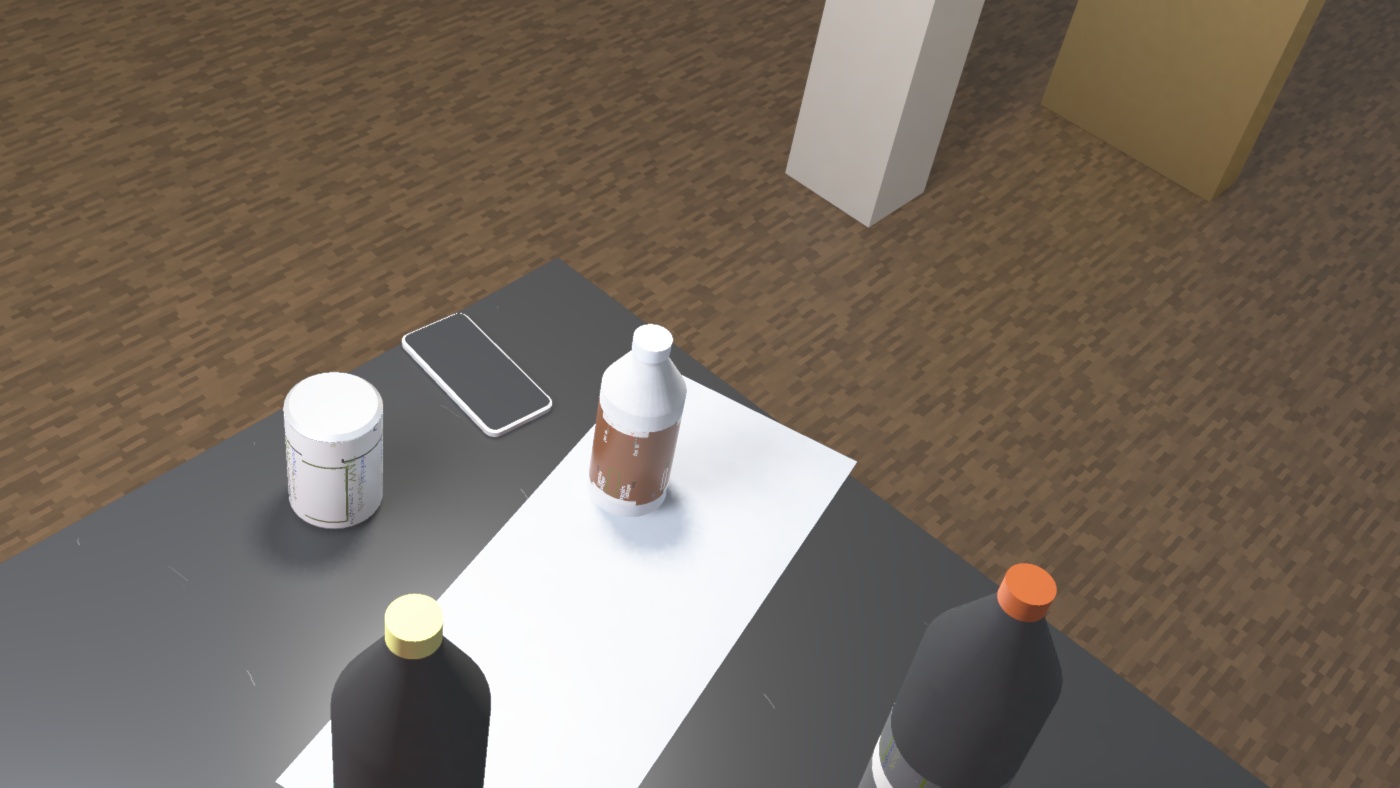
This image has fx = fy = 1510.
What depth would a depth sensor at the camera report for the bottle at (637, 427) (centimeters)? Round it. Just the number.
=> 118
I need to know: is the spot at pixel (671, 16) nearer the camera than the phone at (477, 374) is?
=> nope
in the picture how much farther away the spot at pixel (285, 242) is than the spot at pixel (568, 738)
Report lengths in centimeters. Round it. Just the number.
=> 126
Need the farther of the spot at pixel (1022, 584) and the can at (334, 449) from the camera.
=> can at (334, 449)
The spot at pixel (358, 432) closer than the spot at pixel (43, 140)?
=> yep
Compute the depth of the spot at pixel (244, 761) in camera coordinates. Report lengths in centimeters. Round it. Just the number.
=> 105
